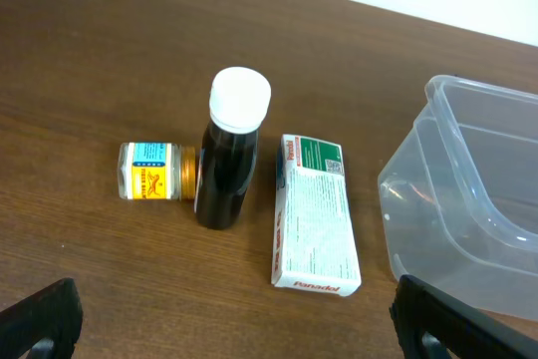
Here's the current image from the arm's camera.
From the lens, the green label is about 25.6 cm away.
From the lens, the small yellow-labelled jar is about 21.1 cm away.
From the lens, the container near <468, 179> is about 17.4 cm away.
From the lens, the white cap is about 16.0 cm away.
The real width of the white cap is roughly 2.9 cm.
